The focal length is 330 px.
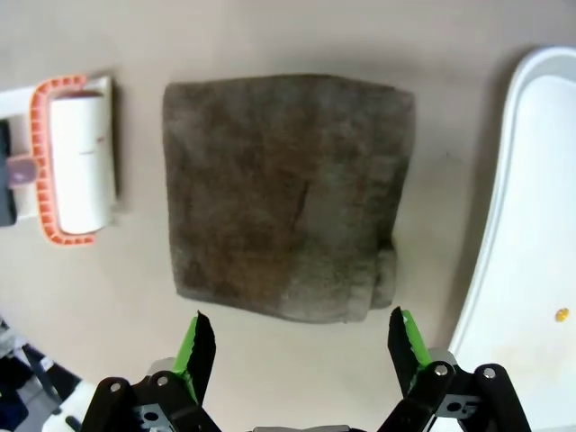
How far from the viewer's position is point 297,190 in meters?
0.20

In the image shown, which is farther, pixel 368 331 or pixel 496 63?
pixel 368 331

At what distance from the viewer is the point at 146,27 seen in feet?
0.69

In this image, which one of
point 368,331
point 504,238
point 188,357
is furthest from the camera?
point 368,331

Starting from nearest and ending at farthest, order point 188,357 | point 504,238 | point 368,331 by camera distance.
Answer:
point 188,357 → point 504,238 → point 368,331

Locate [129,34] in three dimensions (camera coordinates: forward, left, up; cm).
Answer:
(21.8, 12.7, 15.8)

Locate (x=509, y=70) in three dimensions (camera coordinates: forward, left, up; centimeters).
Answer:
(13.4, -12.4, 8.5)

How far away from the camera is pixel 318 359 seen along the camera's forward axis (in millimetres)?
262

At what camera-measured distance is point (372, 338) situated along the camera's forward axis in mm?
232

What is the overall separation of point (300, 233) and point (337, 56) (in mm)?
112

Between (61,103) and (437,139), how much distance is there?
9.63 inches

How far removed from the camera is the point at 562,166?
0.450 feet

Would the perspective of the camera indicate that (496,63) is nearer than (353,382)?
Yes

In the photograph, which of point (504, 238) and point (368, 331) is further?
point (368, 331)

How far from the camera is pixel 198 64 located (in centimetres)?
20.6

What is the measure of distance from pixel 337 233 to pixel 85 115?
19.4 centimetres

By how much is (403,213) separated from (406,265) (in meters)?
0.04

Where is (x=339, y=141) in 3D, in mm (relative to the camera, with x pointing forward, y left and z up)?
(179, -32, 47)

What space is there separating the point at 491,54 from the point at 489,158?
59mm

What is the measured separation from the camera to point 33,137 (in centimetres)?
18.2

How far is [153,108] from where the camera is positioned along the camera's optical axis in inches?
9.18

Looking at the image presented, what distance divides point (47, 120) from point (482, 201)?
291 mm

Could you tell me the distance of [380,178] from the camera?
17.8 cm
